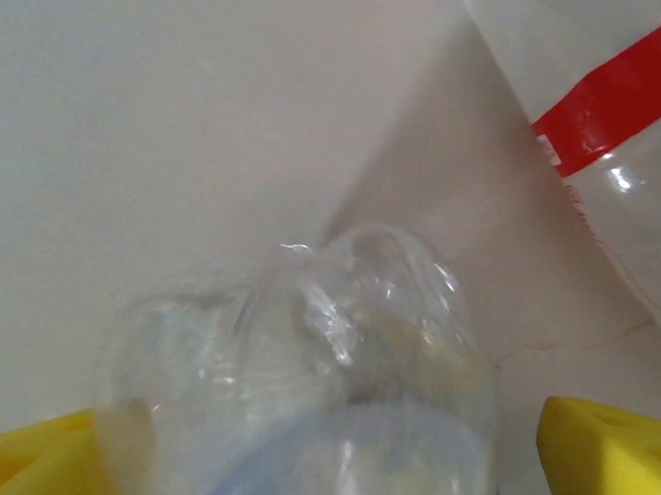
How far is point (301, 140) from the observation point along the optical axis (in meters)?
0.110

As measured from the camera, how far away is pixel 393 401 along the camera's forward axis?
3.50 inches

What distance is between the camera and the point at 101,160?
0.346ft

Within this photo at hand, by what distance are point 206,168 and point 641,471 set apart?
0.326ft

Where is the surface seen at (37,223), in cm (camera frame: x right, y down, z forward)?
(-6.8, -0.5, 10.5)

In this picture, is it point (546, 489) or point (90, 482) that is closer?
point (90, 482)

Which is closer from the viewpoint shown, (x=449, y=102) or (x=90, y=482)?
(x=90, y=482)

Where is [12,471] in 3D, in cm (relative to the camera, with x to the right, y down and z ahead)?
(-5.2, 3.6, 7.3)

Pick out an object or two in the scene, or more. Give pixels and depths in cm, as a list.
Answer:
- blue label (301, 479): 7.5 cm
- red-banded bottle (614, 149): 8.2 cm

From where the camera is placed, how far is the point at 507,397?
11.8 centimetres

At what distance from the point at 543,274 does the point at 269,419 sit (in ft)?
0.258

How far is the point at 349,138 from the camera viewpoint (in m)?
0.111

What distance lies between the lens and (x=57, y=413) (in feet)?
0.353

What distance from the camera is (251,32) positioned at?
0.107 metres

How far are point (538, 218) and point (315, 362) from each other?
0.069m

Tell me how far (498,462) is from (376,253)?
2.56 inches

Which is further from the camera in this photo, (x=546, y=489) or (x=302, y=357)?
(x=546, y=489)

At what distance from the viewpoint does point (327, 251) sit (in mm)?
110
